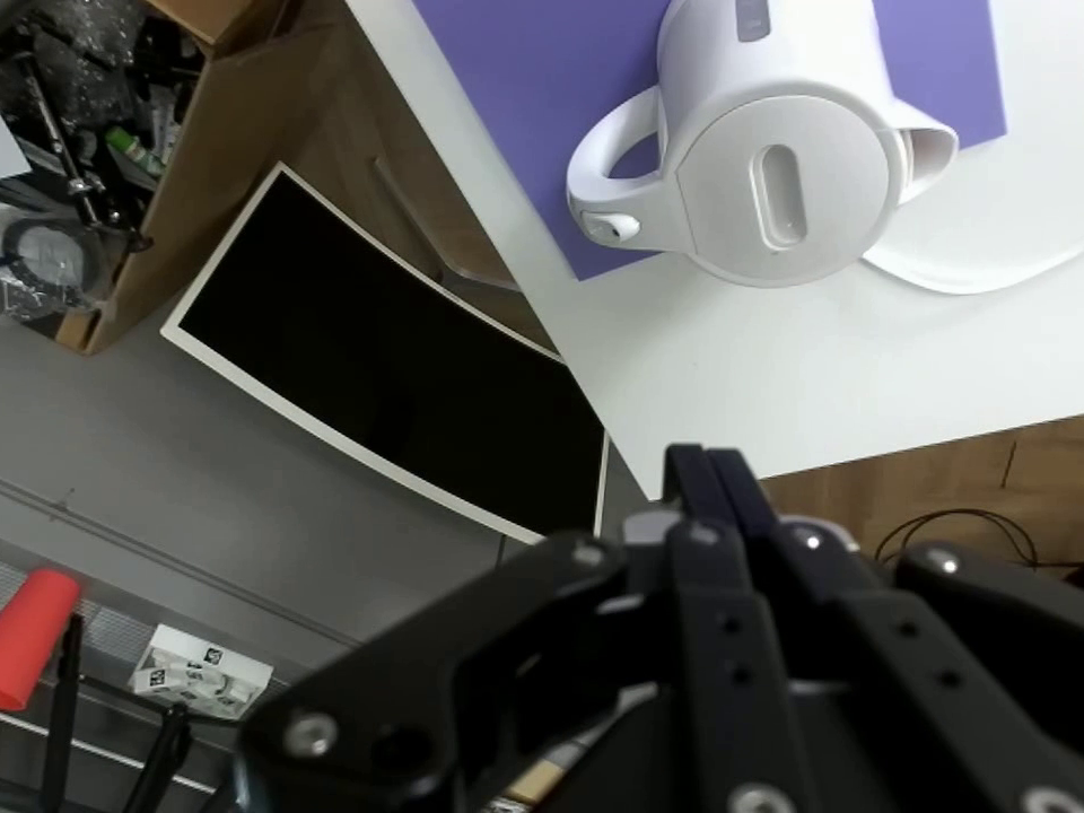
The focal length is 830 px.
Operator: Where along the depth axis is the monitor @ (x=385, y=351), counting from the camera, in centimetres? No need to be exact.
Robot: approx. 130 centimetres
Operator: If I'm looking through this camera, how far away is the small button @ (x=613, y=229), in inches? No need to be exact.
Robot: approx. 17 inches
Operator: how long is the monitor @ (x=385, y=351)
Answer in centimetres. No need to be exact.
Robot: approx. 72 centimetres
